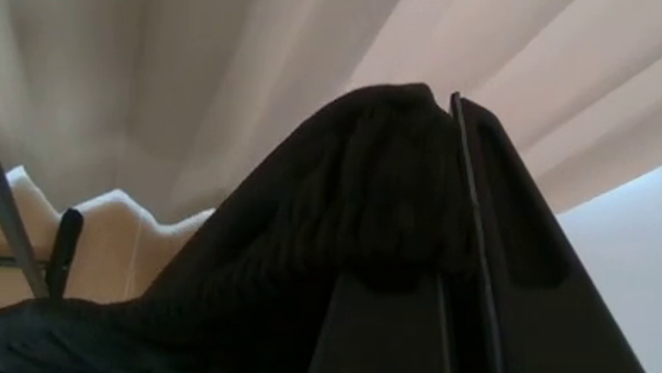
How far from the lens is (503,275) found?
0.084m

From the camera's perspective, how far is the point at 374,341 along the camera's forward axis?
0.080 meters

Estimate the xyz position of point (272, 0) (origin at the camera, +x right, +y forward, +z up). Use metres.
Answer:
(-0.067, 0.642, 0.217)

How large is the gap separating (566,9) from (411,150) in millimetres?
610

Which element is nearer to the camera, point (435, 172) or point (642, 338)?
point (435, 172)

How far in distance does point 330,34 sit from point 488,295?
2.134 ft

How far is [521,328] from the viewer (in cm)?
7.7

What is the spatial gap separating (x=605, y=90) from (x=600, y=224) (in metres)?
0.367

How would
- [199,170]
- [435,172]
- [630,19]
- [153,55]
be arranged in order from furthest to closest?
[199,170]
[153,55]
[630,19]
[435,172]

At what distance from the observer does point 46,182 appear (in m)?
1.161

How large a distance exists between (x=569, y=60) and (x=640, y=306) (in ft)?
1.596

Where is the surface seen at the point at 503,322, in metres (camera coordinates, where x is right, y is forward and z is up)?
(0.025, 0.078, -0.019)

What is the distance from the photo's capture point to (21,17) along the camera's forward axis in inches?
27.78

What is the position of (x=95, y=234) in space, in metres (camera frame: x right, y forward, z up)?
(-0.502, 1.274, -0.102)

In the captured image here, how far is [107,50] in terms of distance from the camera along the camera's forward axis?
0.771m

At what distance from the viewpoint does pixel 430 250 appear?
0.284 ft

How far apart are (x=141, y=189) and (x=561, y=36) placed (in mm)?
890

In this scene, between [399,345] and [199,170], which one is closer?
[399,345]

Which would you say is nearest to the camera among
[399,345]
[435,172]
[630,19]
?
[399,345]

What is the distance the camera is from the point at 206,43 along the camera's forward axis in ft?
2.376

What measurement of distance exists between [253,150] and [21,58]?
1.265ft

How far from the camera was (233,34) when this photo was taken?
0.700 metres
